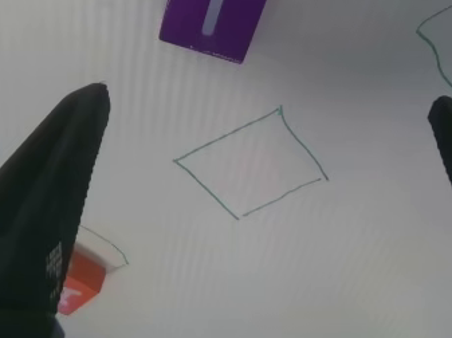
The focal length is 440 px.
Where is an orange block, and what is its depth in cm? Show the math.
Location: (85, 275)
Edges: (76, 311), (90, 259)
Size in pixels = √((90 − 76)² + (311 − 259)²) = 54 px
Real size ≈ 2.8 cm
Distance = focal length × real size ÷ size in pixels = 440 × 2.8 ÷ 54 = 22.8 cm
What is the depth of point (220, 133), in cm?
18.4
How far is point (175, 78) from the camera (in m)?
0.171
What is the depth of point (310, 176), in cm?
19.6
